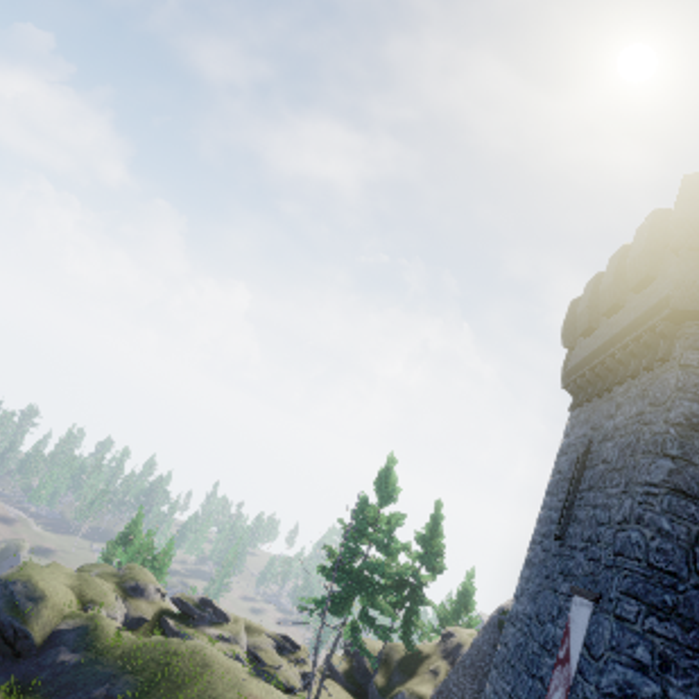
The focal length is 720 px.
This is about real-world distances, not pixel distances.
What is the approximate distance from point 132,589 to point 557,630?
27.6 meters

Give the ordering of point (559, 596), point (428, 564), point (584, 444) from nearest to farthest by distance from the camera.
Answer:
1. point (559, 596)
2. point (584, 444)
3. point (428, 564)

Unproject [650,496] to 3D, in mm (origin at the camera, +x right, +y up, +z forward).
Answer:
(5869, -2660, 14481)

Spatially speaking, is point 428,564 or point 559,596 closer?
point 559,596

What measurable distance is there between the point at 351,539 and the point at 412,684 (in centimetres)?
1040

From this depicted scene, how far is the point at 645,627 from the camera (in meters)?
13.9

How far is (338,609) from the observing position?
1520 inches

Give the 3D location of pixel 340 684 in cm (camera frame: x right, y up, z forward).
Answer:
(-30, -2002, 4985)

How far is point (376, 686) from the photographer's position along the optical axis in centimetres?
4427

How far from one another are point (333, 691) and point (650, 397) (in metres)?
37.0

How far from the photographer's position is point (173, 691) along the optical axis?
26.0 meters

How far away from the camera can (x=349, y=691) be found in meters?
49.2

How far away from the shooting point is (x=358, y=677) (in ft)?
164

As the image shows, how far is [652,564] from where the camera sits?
46.2 feet

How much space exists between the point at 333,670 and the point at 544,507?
106 ft

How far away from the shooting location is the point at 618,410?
60.4 ft

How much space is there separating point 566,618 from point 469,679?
2582 centimetres

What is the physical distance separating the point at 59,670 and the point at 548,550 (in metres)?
17.6

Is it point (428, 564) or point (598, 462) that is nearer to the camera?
point (598, 462)

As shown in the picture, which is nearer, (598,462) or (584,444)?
(598,462)

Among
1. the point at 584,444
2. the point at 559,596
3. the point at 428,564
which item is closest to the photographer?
the point at 559,596

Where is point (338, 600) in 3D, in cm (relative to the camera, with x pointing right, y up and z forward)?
(-38, -1219, 4002)

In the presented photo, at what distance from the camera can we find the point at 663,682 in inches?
540
